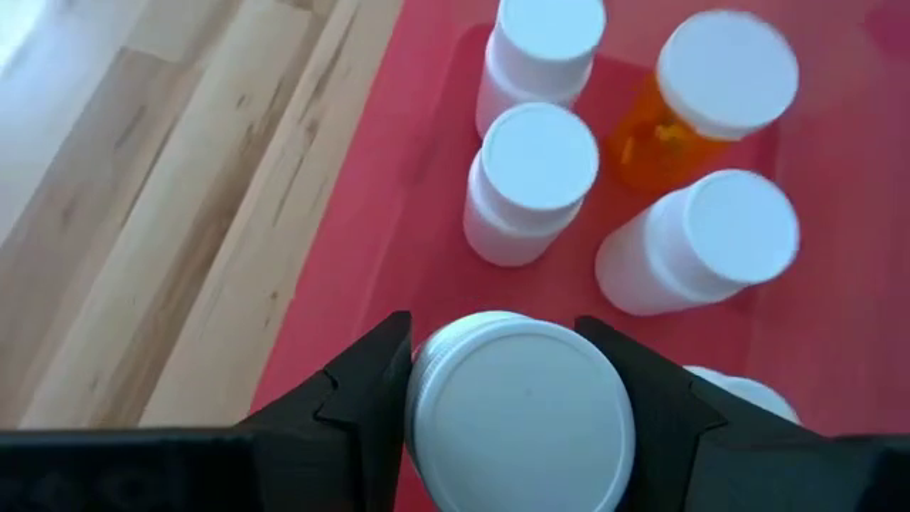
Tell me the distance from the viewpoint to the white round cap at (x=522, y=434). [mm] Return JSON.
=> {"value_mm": 73}
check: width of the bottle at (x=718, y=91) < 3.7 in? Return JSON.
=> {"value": true}
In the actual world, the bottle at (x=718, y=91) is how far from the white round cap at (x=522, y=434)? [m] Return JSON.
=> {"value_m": 0.135}
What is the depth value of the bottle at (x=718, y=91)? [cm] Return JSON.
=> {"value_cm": 14.9}
